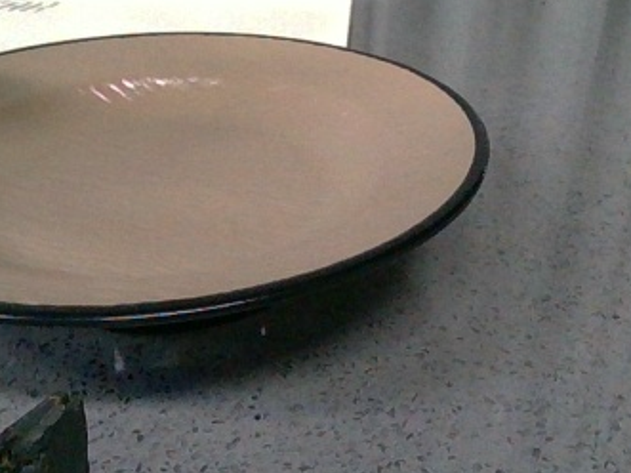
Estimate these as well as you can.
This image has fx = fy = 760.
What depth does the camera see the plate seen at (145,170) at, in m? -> 0.295 meters
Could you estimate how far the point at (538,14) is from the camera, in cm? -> 61.3 centimeters
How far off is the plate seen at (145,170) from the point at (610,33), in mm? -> 418 millimeters
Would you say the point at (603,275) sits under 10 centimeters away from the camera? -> no
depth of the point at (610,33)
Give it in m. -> 0.569 meters
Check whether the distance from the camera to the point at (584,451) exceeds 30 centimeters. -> no
